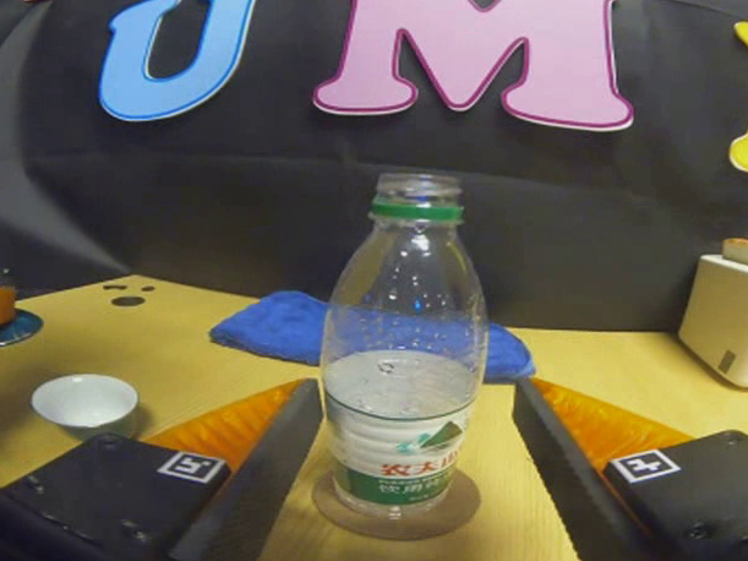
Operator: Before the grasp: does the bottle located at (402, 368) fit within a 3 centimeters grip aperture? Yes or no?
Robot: No
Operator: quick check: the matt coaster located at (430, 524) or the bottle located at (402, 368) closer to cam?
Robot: That's the bottle.
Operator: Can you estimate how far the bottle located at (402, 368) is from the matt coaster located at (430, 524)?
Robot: It comes to 124 millimeters.
